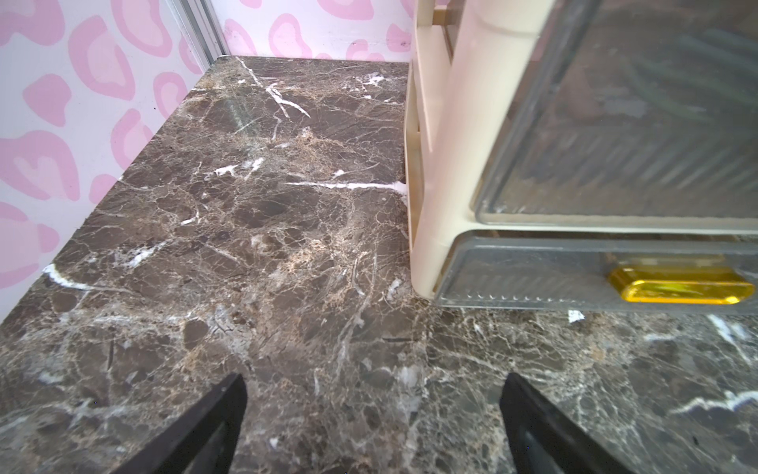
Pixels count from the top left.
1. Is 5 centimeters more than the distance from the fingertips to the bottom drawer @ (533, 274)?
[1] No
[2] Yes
[1]
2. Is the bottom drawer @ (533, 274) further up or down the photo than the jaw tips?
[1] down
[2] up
[2]
